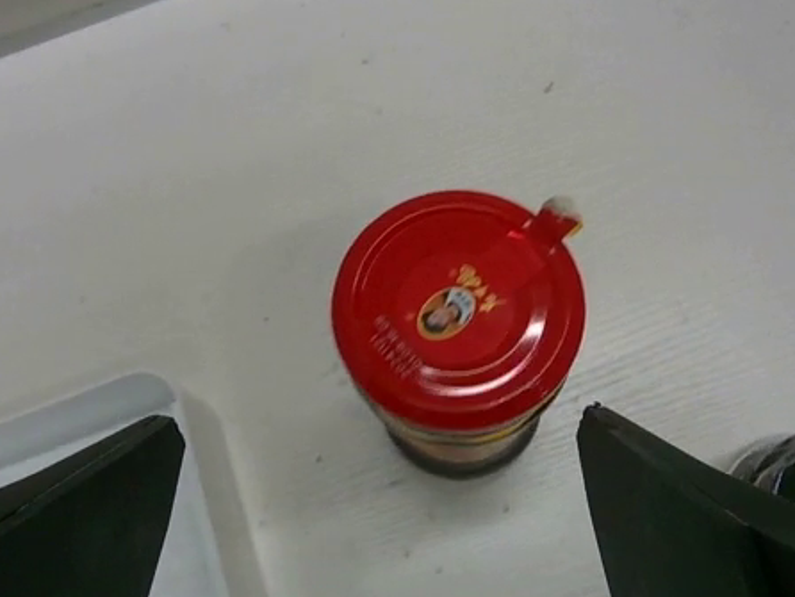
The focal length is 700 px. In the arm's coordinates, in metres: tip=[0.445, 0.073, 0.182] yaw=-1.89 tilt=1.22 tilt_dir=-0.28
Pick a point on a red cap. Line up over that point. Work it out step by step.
Red cap: at (458, 309)
Spot straight below the gripper: (433, 510)
Offset right in the picture ≈ 0.018 m
Offset up in the picture ≈ 0.035 m
Picture right, in the arm's axes = (cos(yaw), sin(yaw)) = (cos(-1.89), sin(-1.89)) = (-0.314, -0.949)
Picture up, in the arm's axes = (-sin(yaw), cos(yaw)) = (0.949, -0.314)
Move = offset right × picture right + offset up × picture up = 0.018 × (-0.314, -0.949) + 0.035 × (0.949, -0.314) = (0.028, -0.028) m
New position = tip + move = (0.445, 0.073) + (0.028, -0.028) = (0.473, 0.045) m
Length of the move = √(0.028² + (-0.028)²) = 0.040 m
Lined up before moving (within 0.02 m)? 0.040 ≥ 0.02, so no
